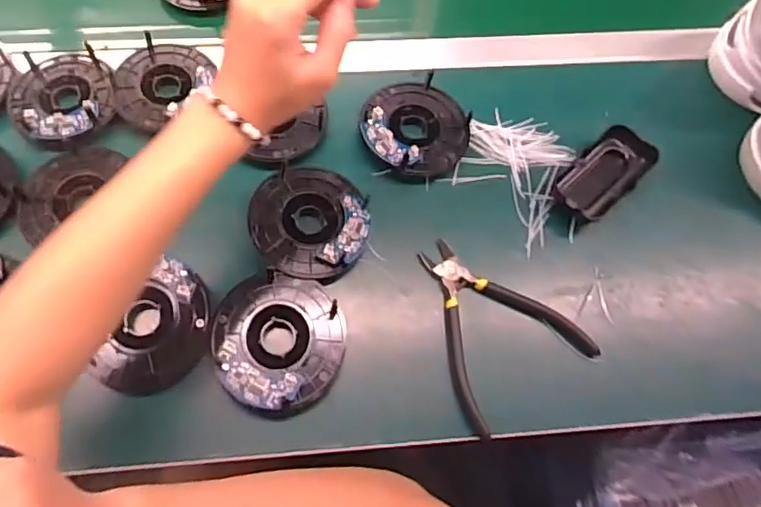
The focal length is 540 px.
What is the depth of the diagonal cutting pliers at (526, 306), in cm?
44.7
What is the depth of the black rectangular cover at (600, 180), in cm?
50.0
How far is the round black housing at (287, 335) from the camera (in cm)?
42.8
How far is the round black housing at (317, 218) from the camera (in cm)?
47.5
